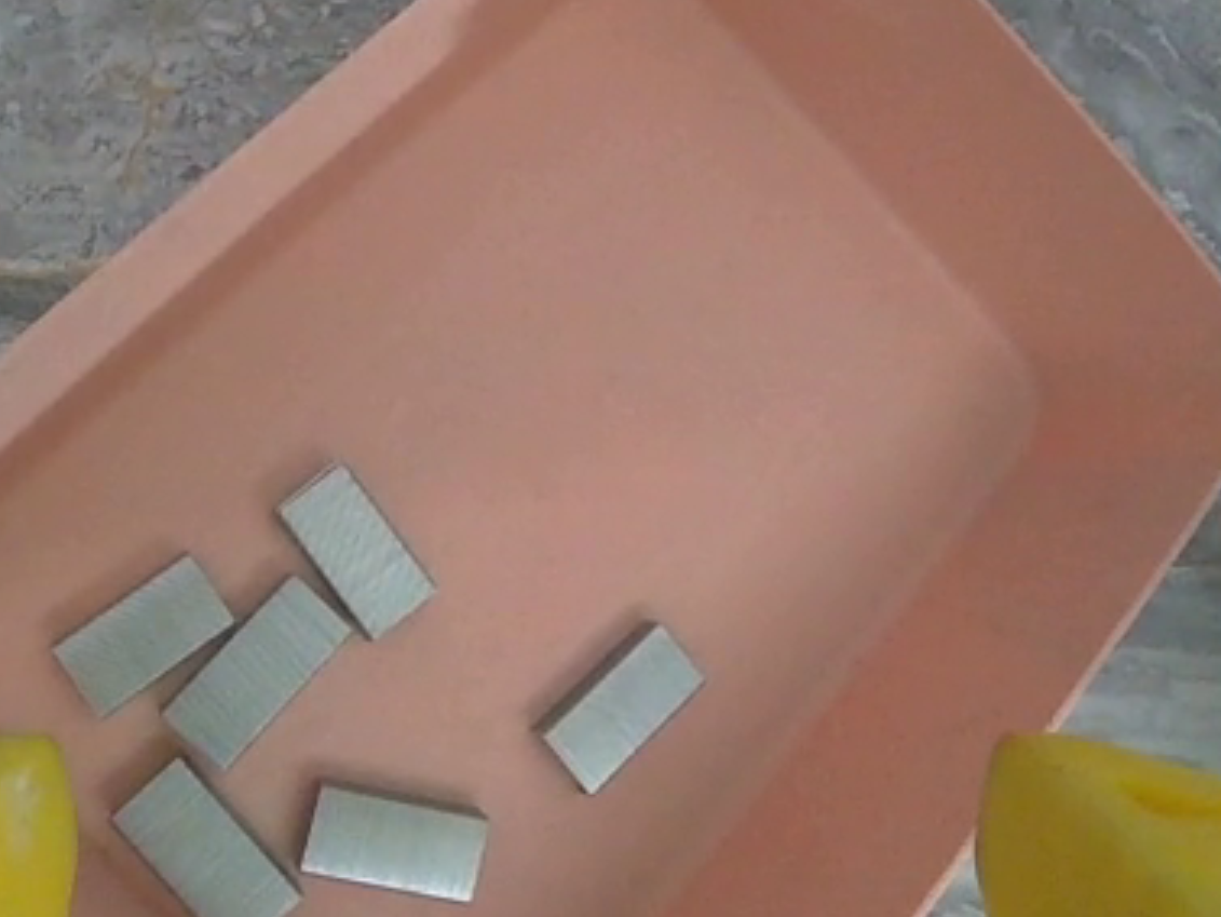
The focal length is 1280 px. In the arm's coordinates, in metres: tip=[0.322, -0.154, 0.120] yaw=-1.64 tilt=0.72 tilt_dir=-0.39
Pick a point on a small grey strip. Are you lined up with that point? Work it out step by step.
Small grey strip: pixel (179, 827)
Where the gripper would land if lowered straight down: (339, 717)
Gap right in the image ≈ -0.022 m
Gap up in the image ≈ -0.015 m
Image right, in the arm's axes = (cos(yaw), sin(yaw)) = (cos(-1.64), sin(-1.64)) = (-0.069, -0.998)
Image up, in the arm's axes = (-sin(yaw), cos(yaw)) = (0.998, -0.069)
Move = gap right · image right + gap up · image up = -0.022 · (-0.069, -0.998) + (-0.015) · (0.998, -0.069) = (-0.013, 0.023) m
Goal = tip + move = (0.322, -0.154) + (-0.013, 0.023) = (0.309, -0.131) m
Length of the move = √((-0.013)² + 0.023²) = 0.026 m
Lined up (within 0.02 m)? 0.026 ≥ 0.02, so no
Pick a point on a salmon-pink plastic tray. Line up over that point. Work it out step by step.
Salmon-pink plastic tray: pixel (697, 270)
Where the gripper would land if lowered straight down: (339, 717)
Gap right in the image ≈ 0.059 m
Gap up in the image ≈ 0.073 m
Image right, in the arm's axes = (cos(yaw), sin(yaw)) = (cos(-1.64), sin(-1.64)) = (-0.069, -0.998)
Image up, in the arm's axes = (-sin(yaw), cos(yaw)) = (0.998, -0.069)
Move = gap right · image right + gap up · image up = 0.059 · (-0.069, -0.998) + 0.073 · (0.998, -0.069) = (0.069, -0.064) m
Goal = tip + move = (0.322, -0.154) + (0.069, -0.064) = (0.391, -0.218) m
Length of the move = √(0.069² + (-0.064)²) = 0.094 m
Lined up before moving (within 0.02 m)? 0.094 ≥ 0.02, so no
